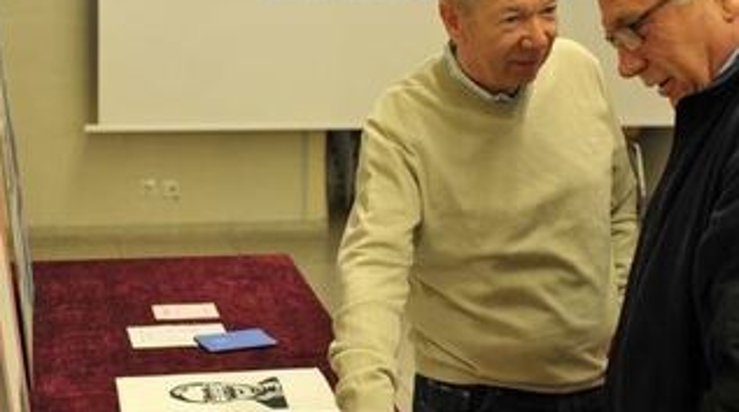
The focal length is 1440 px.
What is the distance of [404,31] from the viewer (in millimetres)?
6970

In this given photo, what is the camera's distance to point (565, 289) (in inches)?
94.4

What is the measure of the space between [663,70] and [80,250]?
5.17 metres

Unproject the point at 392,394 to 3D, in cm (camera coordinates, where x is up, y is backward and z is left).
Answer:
(-26, -202, -3)

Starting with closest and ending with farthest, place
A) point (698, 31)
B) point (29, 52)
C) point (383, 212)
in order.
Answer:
point (698, 31), point (383, 212), point (29, 52)

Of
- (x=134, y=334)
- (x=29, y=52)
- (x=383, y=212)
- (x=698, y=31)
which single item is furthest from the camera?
(x=29, y=52)

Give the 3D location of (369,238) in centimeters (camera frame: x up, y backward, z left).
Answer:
(-5, -227, 0)

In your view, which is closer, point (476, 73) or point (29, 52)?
point (476, 73)

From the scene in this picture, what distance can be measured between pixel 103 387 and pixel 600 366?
83 cm

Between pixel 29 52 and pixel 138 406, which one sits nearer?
pixel 138 406

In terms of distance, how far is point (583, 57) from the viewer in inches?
100.0

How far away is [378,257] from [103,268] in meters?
1.22

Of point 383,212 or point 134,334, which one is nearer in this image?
point 383,212

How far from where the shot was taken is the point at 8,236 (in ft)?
7.59

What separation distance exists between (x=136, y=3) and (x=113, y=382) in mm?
4368

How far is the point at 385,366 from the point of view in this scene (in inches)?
81.2

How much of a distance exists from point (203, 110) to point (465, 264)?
4594 millimetres

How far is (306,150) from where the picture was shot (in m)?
7.20

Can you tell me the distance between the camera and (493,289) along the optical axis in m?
2.38

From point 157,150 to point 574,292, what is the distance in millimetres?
4865

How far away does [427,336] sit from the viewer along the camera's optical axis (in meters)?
2.45

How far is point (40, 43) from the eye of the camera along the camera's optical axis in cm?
682

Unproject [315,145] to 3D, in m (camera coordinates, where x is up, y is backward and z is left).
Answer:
(0.30, -7.19, 0.26)
